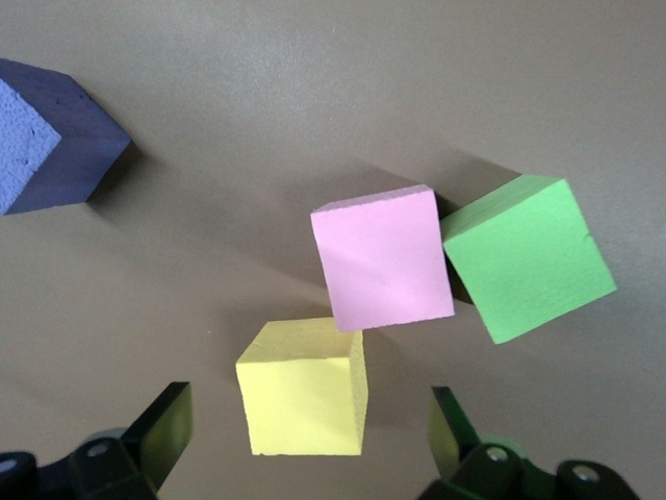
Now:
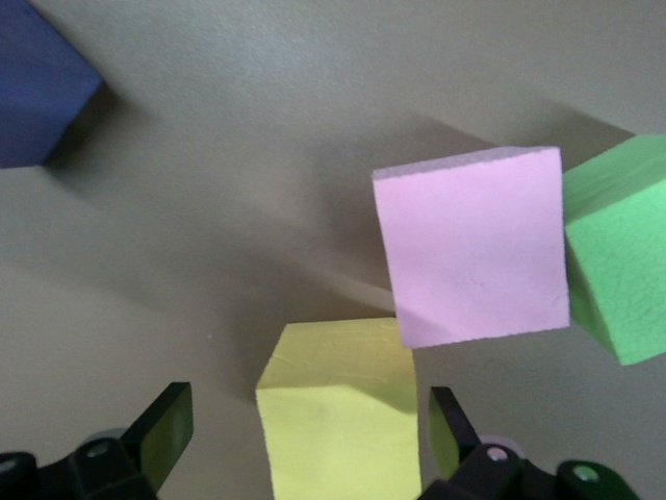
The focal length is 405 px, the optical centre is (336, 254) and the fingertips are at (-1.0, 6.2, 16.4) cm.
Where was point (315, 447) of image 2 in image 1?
[280, 409]
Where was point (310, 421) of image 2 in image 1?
[276, 389]
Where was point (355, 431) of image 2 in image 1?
[309, 396]
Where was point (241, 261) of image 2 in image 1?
[232, 273]
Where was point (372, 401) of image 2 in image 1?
[319, 373]
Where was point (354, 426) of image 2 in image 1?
[307, 392]
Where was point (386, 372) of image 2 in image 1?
[330, 352]
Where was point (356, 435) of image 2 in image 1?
[309, 399]
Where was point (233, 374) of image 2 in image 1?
[226, 360]
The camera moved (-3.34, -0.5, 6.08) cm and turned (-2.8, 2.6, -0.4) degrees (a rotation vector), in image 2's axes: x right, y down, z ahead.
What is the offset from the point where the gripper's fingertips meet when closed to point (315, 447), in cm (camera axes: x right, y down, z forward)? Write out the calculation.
In image 1: (280, 409)
Lens distortion: small
Corrected for the turn = (280, 409) rotated by (2.8, -2.6, 0.4) degrees = (261, 387)
Parallax in y = 387 − 447 = -60 px
Pixels from centre = 387 − 254 = 133 px
Depth = (focal length × move down − pixels from centre × move ahead) ÷ parallax = (405 × (-0.5) − 133 × 6.08) ÷ (-60) = (-202.5 − 808.64) ÷ (-60) = -1011.14 ÷ (-60) = 16.9 cm
Right of the camera = (x − centre x) × depth ÷ focal length = (315 − 336) × 16.9 ÷ 405 = -0.9 cm
Down from the camera = (y − centre y) × depth ÷ focal length = (447 − 254) × 16.9 ÷ 405 = 8.1 cm
From the fingertips = (right, down, depth) − fingertips = (-0.9, 8.1, 16.9) − (-1.0, 6.2, 16.4) = (0.1, 1.9, 0.5) cm
Is that point where the fingertips would close? no
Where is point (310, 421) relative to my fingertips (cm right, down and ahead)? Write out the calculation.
In image 1: (276, 389)
Lens distortion: small
Corrected for the turn = (276, 389) rotated by (2.8, -2.6, 0.4) degrees = (257, 368)
Parallax in x = 257 − 310 = -53 px
Pixels from centre = 257 − 336 = -79 px
Depth = (focal length × move right − pixels from centre × move ahead) ÷ parallax = (405 × (-3.34) − (-79) × 6.08) ÷ (-53) = (-1352.7 − (-480.32)) ÷ (-53) = -872.38 ÷ (-53) = 16.5 cm
Right of the camera = (x − centre x) × depth ÷ focal length = (310 − 336) × 16.5 ÷ 405 = -1.1 cm
Down from the camera = (y − centre y) × depth ÷ focal length = (421 − 254) × 16.5 ÷ 405 = 6.8 cm
From the fingertips = (right, down, depth) − fingertips = (-1.1, 6.8, 16.5) − (-1.0, 6.2, 16.4) = (-0.1, 0.6, 0.1) cm
Is that point where the fingertips would close? yes
